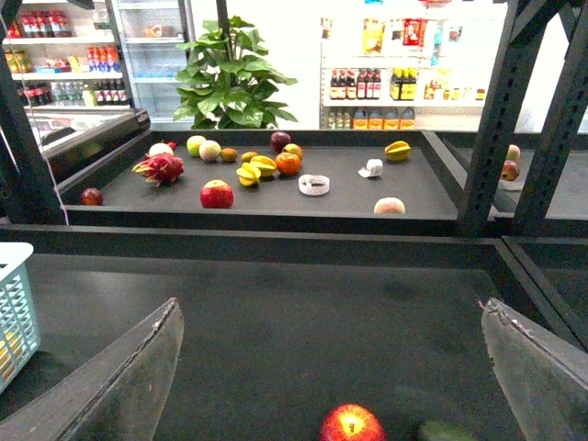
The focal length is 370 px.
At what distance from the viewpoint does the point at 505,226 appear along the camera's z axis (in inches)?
34.68

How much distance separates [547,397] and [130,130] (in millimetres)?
1750

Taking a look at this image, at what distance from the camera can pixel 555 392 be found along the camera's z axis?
7.4cm

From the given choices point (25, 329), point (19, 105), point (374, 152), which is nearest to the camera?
point (25, 329)

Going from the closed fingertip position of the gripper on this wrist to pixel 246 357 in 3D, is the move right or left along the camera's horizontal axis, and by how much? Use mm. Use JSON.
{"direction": "left", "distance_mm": 91}

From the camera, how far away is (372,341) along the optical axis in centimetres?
65.5

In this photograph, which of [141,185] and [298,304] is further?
[141,185]

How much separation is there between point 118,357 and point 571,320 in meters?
0.713

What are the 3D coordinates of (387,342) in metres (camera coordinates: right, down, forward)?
(0.165, 0.210, 0.651)

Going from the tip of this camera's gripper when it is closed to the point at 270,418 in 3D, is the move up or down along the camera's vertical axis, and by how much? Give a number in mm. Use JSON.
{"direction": "down", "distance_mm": 264}

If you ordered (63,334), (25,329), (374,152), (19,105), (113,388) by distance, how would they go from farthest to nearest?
1. (374,152)
2. (19,105)
3. (63,334)
4. (25,329)
5. (113,388)

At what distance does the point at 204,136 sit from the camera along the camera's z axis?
1686mm

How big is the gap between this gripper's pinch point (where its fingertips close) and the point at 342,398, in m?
0.526

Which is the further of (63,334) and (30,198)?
(30,198)

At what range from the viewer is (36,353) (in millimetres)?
636

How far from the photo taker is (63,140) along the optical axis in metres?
1.298

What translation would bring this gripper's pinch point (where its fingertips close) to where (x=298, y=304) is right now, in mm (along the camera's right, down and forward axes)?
(-1, 138, 638)

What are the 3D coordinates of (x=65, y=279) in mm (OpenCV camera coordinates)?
(-519, 125, 823)

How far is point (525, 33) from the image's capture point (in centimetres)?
58.5

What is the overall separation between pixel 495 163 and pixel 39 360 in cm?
92.4

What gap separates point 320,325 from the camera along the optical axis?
690mm

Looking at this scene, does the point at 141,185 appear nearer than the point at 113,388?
No

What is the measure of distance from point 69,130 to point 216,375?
49.79 inches

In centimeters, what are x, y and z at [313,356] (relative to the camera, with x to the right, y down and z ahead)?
(3.3, 22.7, 63.1)

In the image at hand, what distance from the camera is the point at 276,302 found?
0.745 meters

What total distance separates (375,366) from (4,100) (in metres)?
0.919

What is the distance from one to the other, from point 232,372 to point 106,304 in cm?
32.9
